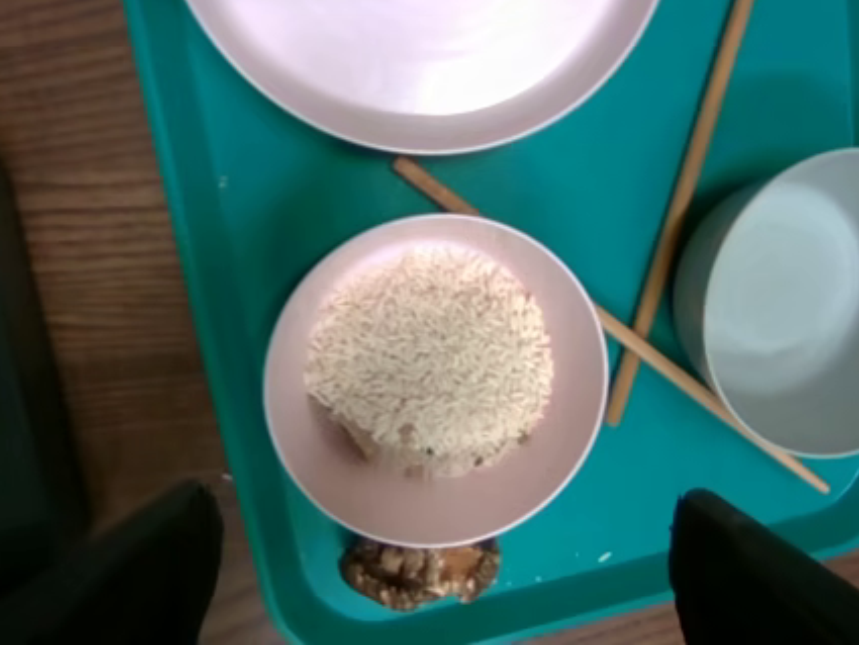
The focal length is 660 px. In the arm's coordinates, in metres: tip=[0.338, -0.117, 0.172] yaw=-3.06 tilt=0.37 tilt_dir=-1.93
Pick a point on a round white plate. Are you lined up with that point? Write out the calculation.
Round white plate: pixel (431, 31)
Going straight down, the gripper lands at: (377, 318)
Offset right in the picture ≈ 0.021 m
Offset up in the picture ≈ 0.110 m
Picture right, in the arm's axes = (cos(yaw), sin(yaw)) = (cos(-3.06), sin(-3.06)) = (-0.997, -0.082)
Picture up, in the arm's axes = (-sin(yaw), cos(yaw)) = (0.082, -0.997)
Move = offset right × picture right + offset up × picture up = 0.021 × (-0.997, -0.082) + 0.110 × (0.082, -0.997) = (-0.012, -0.111) m
Target = tip + move = (0.338, -0.117) + (-0.012, -0.111) = (0.326, -0.228) m
Distance to move = √((-0.012)² + (-0.111)²) = 0.112 m
Lined up (within 0.02 m)? 0.112 ≥ 0.02, so no
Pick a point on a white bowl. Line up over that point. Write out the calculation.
White bowl: pixel (825, 302)
Going straight down, the gripper lands at: (377, 318)
Offset right in the picture ≈ 0.201 m
Offset up in the picture ≈ 0.003 m
Picture right, in the arm's axes = (cos(yaw), sin(yaw)) = (cos(-3.06), sin(-3.06)) = (-0.997, -0.082)
Picture up, in the arm's axes = (-sin(yaw), cos(yaw)) = (0.082, -0.997)
Move = offset right × picture right + offset up × picture up = 0.201 × (-0.997, -0.082) + 0.003 × (0.082, -0.997) = (-0.200, -0.019) m
Target = tip + move = (0.338, -0.117) + (-0.200, -0.019) = (0.138, -0.136) m
Distance to move = √((-0.200)² + (-0.019)²) = 0.201 m
Lined up before moving (within 0.02 m)? 0.201 ≥ 0.02, so no
